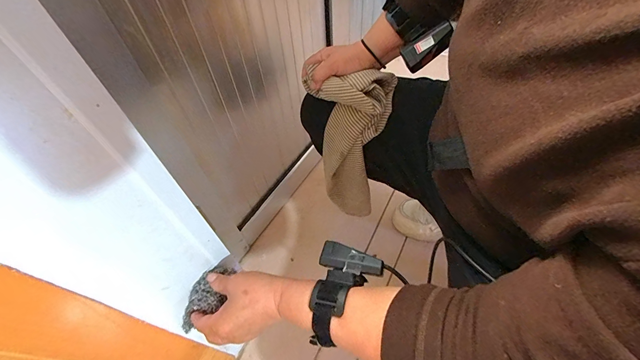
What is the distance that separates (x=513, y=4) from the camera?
7.68 inches

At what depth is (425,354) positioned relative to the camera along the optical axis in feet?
0.756

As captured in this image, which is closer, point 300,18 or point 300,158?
point 300,18

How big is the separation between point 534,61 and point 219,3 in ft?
1.215

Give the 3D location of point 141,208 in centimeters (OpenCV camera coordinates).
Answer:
(-15.0, 2.4, 25.8)

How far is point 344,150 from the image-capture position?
48.1cm

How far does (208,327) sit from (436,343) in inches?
9.43

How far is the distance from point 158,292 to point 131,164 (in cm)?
15.8

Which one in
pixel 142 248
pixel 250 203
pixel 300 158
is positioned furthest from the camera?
pixel 300 158

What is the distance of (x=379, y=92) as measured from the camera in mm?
436

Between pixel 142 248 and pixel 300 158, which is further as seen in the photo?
pixel 300 158

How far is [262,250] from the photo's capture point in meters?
0.716

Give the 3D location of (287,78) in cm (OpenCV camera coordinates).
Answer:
(-6.1, -19.2, 58.3)

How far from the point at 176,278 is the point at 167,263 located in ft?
0.116

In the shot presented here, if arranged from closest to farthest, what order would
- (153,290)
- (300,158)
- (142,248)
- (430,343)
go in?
1. (430,343)
2. (142,248)
3. (153,290)
4. (300,158)

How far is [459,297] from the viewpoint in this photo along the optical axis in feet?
0.838

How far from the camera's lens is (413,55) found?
406 millimetres

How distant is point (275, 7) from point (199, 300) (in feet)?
1.428

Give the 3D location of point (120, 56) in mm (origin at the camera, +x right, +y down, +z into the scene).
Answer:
(-214, -133, 331)

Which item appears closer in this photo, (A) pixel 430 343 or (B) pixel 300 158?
(A) pixel 430 343

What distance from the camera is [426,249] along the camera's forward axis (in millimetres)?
696

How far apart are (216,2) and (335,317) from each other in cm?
39.6

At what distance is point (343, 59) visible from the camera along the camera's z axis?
0.438m
